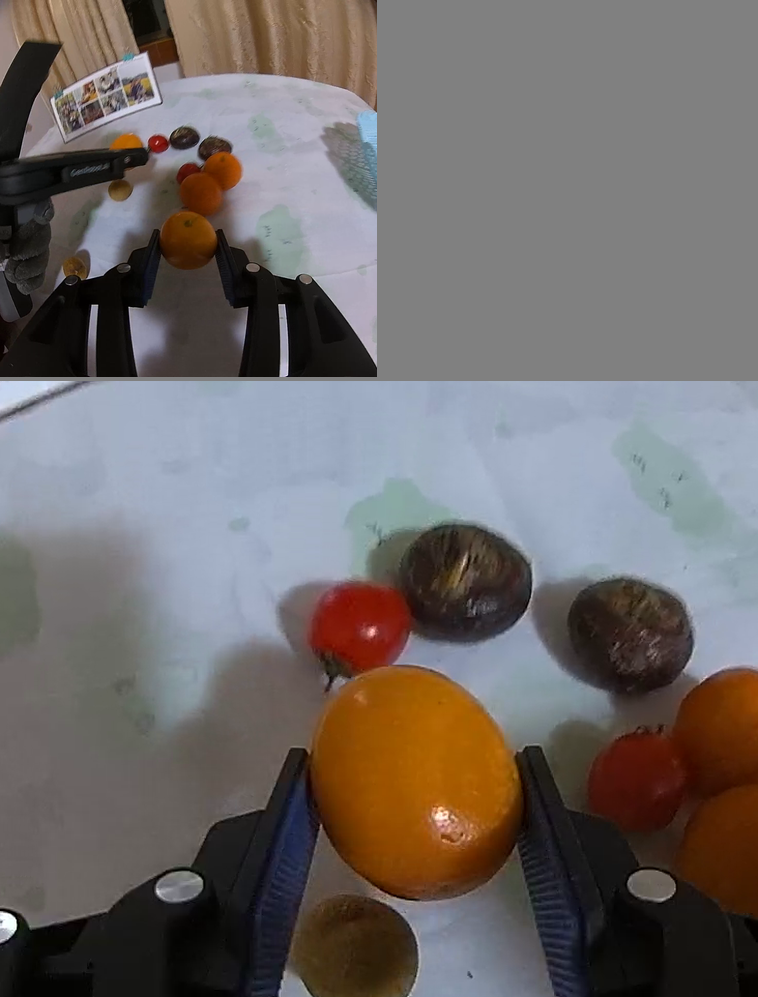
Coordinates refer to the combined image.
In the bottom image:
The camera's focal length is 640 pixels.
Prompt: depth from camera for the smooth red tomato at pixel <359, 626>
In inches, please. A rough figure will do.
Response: Roughly 7 in from the viewpoint.

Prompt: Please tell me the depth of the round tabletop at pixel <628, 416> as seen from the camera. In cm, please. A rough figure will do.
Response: Looks like 27 cm.

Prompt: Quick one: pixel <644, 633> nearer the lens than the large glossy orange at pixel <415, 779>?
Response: no

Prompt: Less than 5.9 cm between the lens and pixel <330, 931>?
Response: no

